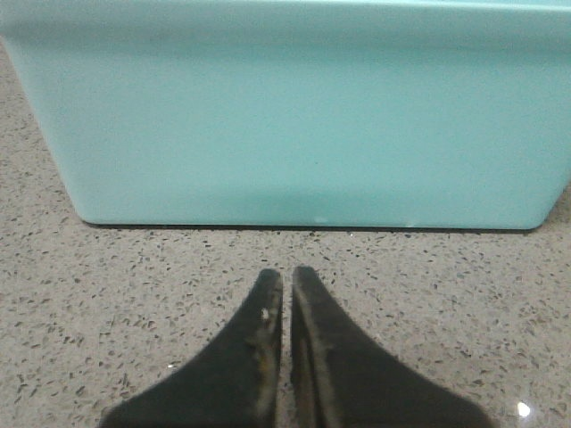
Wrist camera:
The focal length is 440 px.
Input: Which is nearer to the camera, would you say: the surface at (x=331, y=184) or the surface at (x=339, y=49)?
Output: the surface at (x=339, y=49)
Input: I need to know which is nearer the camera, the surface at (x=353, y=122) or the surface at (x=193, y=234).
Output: the surface at (x=353, y=122)
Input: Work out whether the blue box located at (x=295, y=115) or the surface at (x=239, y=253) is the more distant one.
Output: the surface at (x=239, y=253)
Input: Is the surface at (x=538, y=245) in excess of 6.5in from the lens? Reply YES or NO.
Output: YES
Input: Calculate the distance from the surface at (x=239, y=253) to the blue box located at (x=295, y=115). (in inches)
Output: 2.7in
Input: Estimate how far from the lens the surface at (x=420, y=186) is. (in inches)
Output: 7.6in
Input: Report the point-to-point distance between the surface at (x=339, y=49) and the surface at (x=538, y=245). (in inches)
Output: 5.4in
